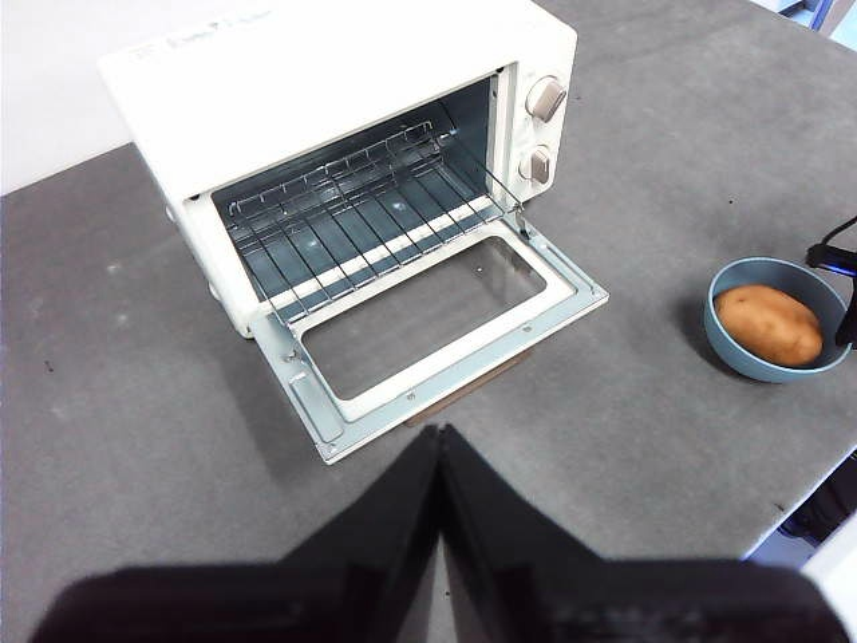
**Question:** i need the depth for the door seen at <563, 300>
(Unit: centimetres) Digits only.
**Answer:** 55.5

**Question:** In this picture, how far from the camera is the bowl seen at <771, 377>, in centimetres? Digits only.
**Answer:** 51.7

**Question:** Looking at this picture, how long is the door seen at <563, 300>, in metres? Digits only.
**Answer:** 0.287

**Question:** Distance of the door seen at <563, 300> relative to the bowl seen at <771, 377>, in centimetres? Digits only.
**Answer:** 18.5

